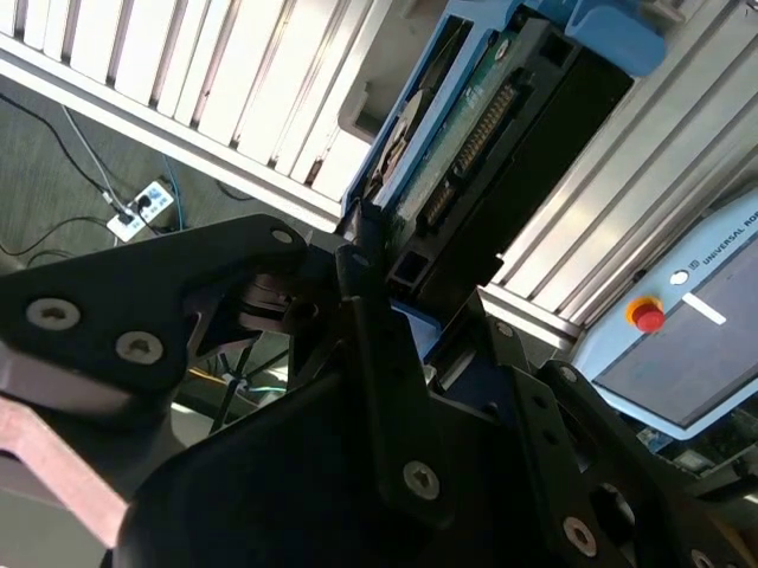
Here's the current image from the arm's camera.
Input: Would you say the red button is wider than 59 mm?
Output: no
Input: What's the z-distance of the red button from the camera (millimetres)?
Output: 485 mm
